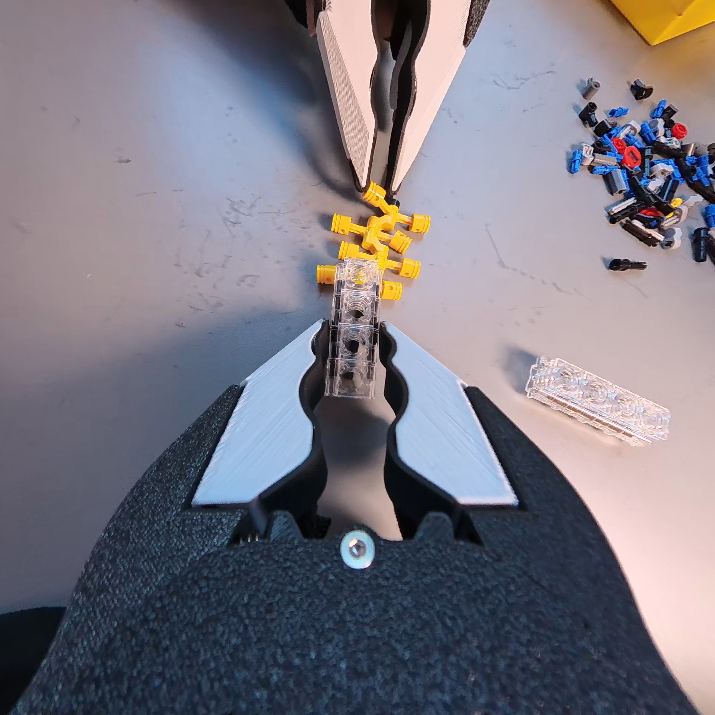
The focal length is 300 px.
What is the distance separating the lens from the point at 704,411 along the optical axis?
0.587ft

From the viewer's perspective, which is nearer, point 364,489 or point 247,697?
point 247,697

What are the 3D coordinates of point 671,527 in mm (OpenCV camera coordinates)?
(167, 90, 160)

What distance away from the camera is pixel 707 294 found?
200 mm

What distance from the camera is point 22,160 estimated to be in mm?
154

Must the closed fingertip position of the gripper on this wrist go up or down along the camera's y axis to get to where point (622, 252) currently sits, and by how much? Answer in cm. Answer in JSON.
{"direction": "up", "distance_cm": 5.5}

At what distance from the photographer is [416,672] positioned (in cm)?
3.9

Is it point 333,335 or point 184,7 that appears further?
point 184,7

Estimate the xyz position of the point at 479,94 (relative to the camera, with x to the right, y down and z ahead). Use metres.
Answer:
(0.086, -0.186, 0.212)

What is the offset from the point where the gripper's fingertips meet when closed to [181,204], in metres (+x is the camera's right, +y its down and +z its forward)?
(-0.095, -0.068, 0.009)

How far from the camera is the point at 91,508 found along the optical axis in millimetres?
125

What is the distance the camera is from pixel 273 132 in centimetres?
18.1

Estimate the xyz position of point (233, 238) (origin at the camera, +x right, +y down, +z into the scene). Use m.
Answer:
(-0.067, -0.064, 0.162)

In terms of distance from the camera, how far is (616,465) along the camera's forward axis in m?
0.163

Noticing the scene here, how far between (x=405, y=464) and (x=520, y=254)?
172mm

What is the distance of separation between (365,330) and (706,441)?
212mm

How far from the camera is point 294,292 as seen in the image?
160mm

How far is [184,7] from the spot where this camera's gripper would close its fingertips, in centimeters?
24.0

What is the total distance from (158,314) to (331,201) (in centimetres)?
11.3

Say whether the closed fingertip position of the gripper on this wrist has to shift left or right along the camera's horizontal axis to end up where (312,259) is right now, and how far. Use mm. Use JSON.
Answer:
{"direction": "left", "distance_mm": 25}

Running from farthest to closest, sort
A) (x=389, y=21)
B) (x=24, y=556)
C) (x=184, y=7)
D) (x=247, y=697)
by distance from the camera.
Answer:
(x=184, y=7) → (x=389, y=21) → (x=24, y=556) → (x=247, y=697)

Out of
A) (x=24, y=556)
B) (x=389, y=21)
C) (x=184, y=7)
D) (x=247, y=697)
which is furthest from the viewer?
(x=184, y=7)

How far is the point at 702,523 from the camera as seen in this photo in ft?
0.533

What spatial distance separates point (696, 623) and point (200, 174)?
0.348 m

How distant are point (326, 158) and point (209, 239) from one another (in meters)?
0.086

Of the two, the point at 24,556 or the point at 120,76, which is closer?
the point at 24,556

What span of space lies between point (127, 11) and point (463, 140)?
0.733ft
